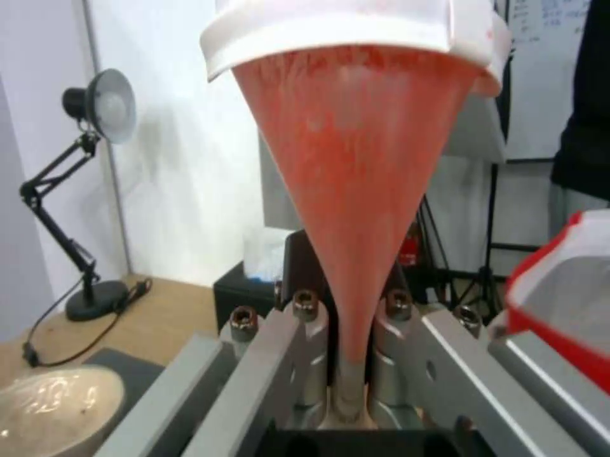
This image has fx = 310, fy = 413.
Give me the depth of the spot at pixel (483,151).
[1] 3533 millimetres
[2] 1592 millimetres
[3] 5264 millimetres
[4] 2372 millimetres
2
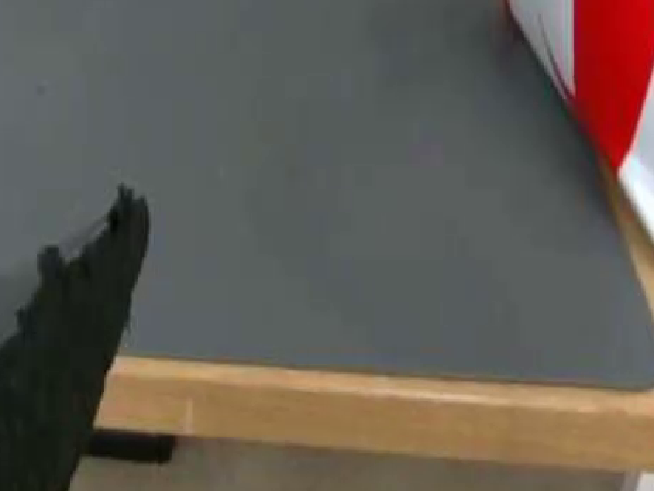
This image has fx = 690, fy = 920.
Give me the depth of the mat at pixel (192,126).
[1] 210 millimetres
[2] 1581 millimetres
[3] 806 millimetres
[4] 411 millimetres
4
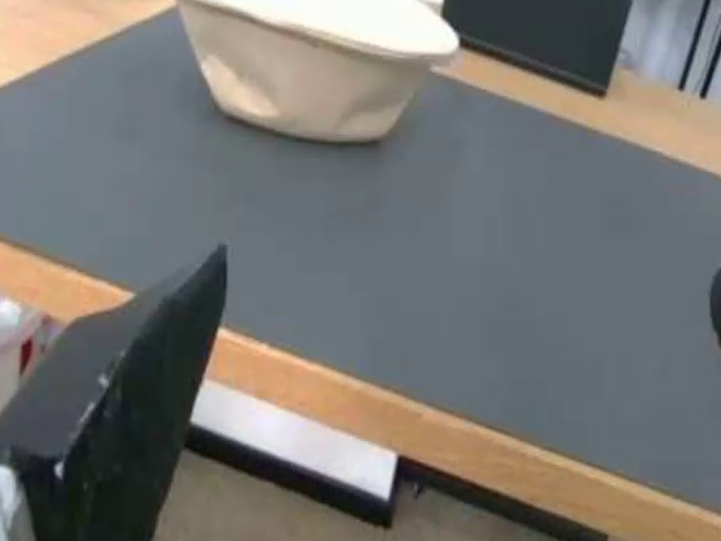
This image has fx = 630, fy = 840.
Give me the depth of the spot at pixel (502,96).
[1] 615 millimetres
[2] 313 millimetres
1
